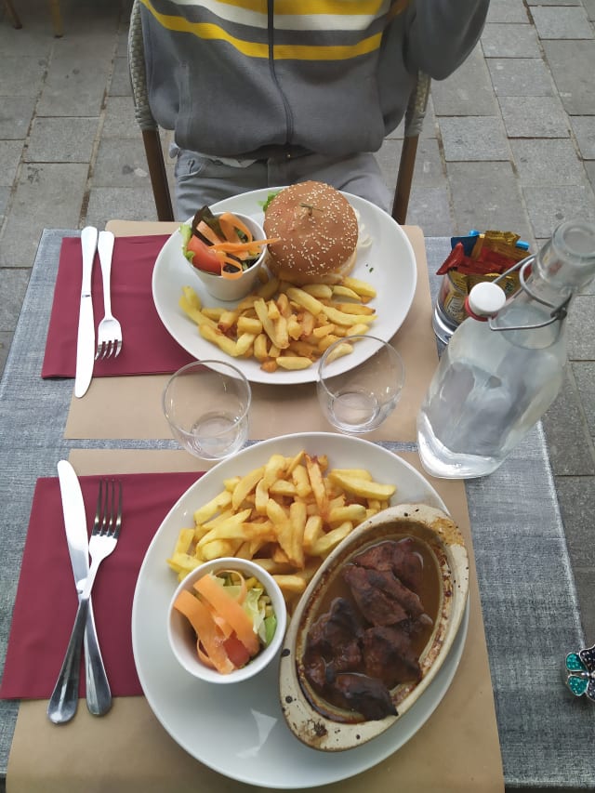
> camera to the stainless steel fork @ (85,586) distance pls
Report lengths in centimetres. Just the number.
65.6
> Not the length, the width: how wide is the white oval plate @ (255,703) (centimetres)? Just the number.
26.7
> I'd like to know the width of the beige paper placemat @ (170,766). Report lengths in centimetres. Just the number.
36.0
